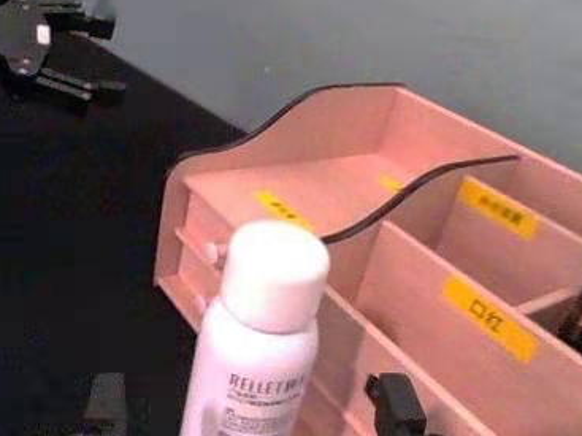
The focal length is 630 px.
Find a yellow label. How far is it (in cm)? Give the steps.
Position in the image: (478, 309)
Endpoints: (445, 282), (534, 354)
Size in pixels = √((534 - 445)² + (354 - 282)²) = 114 px
True size ≈ 5.0 cm
Distance = focal length × true size / size in pixels = 630 × 5.0 / 114 = 27.6 cm
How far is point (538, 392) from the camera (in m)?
0.267
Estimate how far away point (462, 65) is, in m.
0.492
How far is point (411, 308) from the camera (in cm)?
32.2
